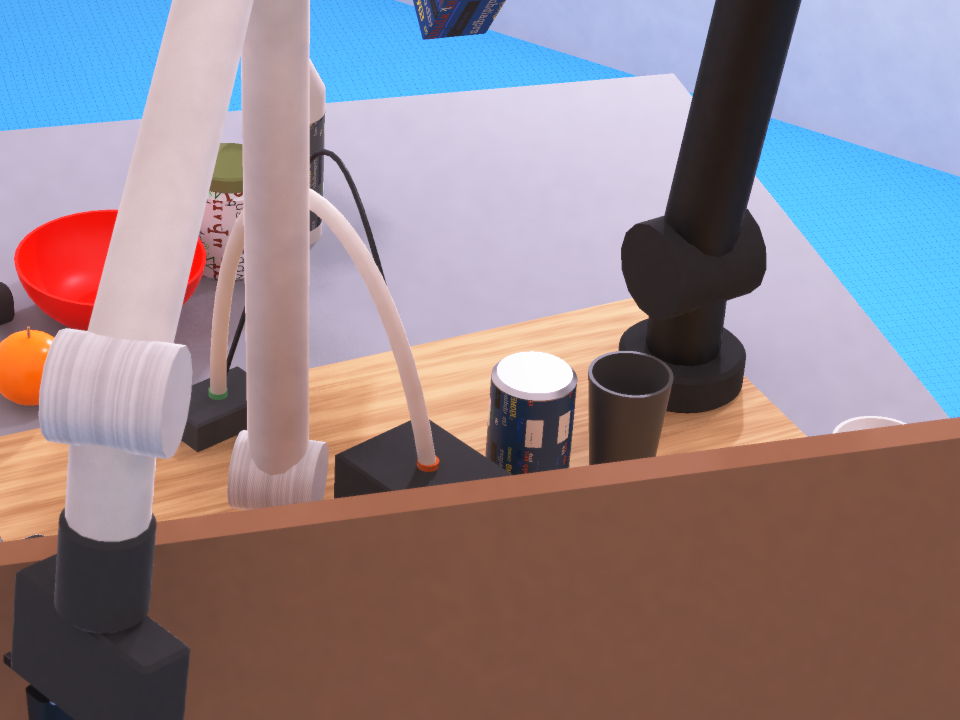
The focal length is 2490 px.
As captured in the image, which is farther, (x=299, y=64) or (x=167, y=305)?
(x=299, y=64)

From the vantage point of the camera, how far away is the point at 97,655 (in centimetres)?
120.1

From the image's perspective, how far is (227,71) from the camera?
124.1 cm

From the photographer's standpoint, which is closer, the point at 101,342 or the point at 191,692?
the point at 101,342

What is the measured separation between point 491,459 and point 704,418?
0.239 metres

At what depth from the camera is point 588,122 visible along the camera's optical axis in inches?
99.23

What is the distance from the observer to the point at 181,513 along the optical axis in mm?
1923

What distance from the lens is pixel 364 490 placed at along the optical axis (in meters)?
1.823

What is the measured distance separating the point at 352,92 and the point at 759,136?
2.578 meters

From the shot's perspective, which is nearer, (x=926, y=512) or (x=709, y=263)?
(x=926, y=512)

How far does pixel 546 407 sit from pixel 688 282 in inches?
8.00

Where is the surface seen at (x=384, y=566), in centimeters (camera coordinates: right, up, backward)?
(-5.2, -11.3, -136.3)

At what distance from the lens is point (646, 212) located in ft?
7.774

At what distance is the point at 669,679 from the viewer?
1.474m

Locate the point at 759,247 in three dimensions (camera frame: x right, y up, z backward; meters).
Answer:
(0.230, 0.092, -2.042)

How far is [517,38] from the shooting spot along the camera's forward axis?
4.701m

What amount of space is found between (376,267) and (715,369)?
1.375 feet
